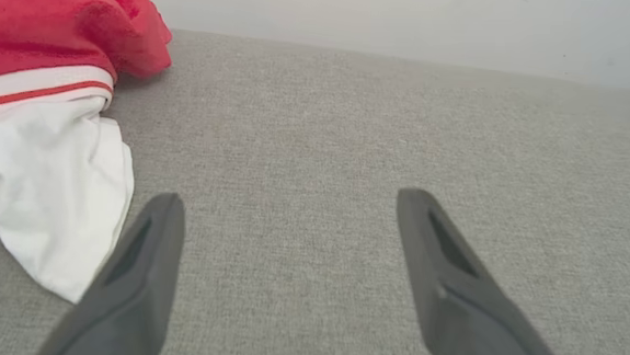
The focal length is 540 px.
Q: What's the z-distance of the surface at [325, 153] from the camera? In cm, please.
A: Relative to the camera, the surface at [325, 153] sits at a depth of 31.5 centimeters.
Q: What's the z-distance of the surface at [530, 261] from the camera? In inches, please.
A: The distance between the lens and the surface at [530, 261] is 10.6 inches.
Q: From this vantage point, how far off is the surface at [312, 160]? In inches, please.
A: From the viewpoint of this photo, the surface at [312, 160] is 12.1 inches away.
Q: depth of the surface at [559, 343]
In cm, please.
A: From the lens, the surface at [559, 343] is about 23.6 centimeters away.
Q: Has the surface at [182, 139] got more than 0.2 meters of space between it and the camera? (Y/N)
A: Y.
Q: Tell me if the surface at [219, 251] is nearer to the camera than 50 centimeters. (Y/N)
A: Y.
